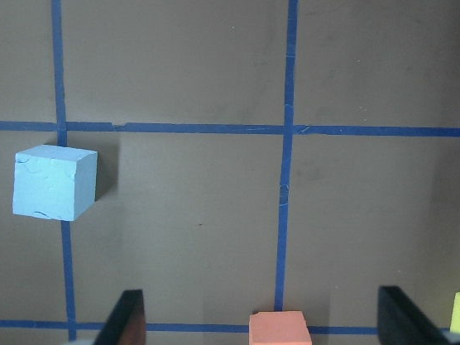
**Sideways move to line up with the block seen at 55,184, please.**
Roughly 0.179 m to the left for the block seen at 55,184.

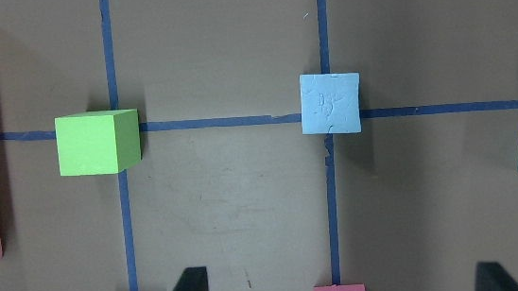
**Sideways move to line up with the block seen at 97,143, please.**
Roughly 0.223 m to the left for the block seen at 97,143.

